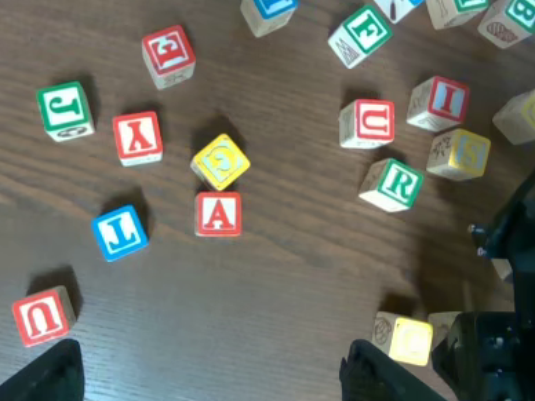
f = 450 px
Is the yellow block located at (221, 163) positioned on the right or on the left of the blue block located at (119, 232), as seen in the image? right
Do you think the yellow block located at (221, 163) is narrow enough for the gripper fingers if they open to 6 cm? yes
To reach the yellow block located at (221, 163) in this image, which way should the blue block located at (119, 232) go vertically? up
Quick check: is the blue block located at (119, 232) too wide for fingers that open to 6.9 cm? no
